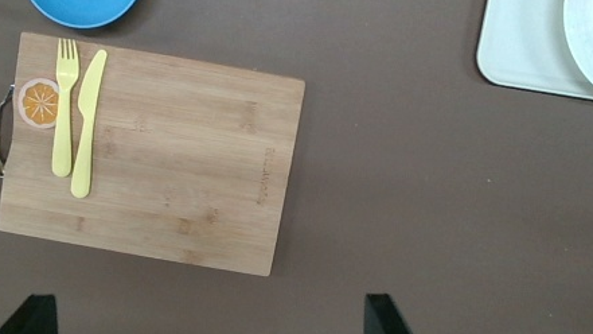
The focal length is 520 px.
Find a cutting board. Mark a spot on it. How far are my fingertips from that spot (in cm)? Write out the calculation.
Where the fingertips would meet: at (212, 305), depth ≈ 16.4 cm
Cutting board: at (194, 136), depth ≈ 60.5 cm
Forward = object depth - fingertip depth = 60.5 - 16.4 = 44.1 cm
Right of the fingertips ≈ -4.8 cm
Down from the fingertips ≈ -2.9 cm
Straight-line distance = sqrt(forward^2 + right^2 + down^2) = sqrt(44.1^2 + (-4.8)^2 + (-2.9)^2) = 44.5 cm
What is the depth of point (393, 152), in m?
0.618
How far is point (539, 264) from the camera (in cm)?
62.7
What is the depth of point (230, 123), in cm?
60.3
